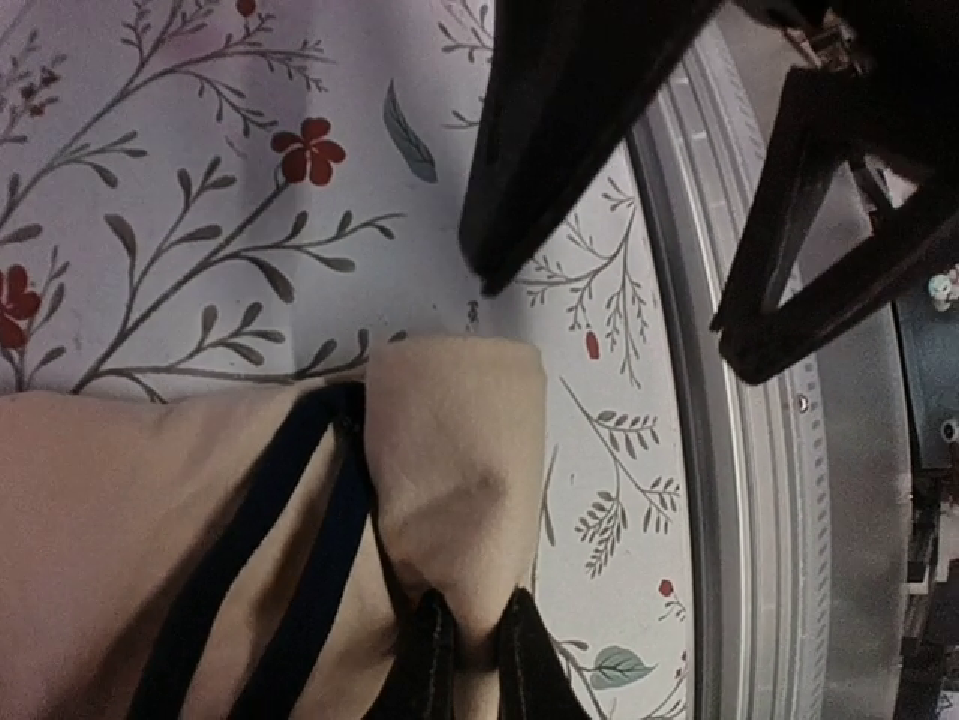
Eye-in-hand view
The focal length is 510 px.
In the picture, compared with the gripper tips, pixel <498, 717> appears lower.
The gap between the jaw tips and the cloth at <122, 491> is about 7.0 cm.
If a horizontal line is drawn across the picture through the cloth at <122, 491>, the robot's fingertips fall below it.
